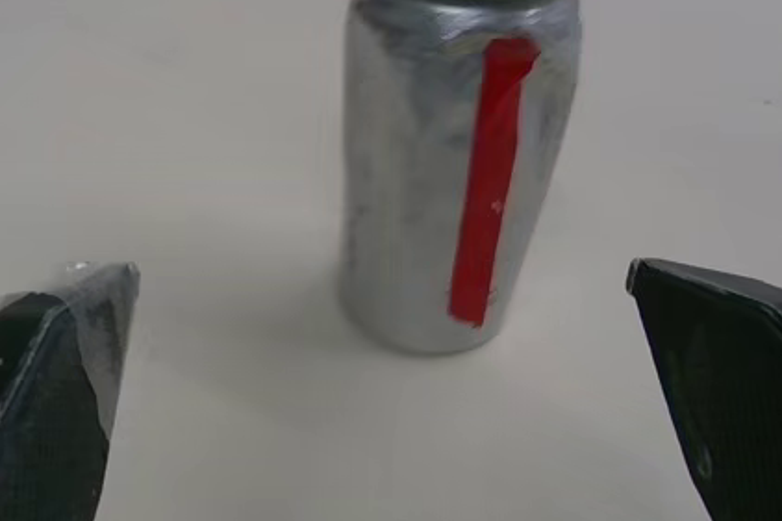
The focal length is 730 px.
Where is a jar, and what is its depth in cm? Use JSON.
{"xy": [462, 149], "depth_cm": 16.1}
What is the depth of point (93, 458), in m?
0.08
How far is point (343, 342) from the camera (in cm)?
20.1
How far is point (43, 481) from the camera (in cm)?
6.8
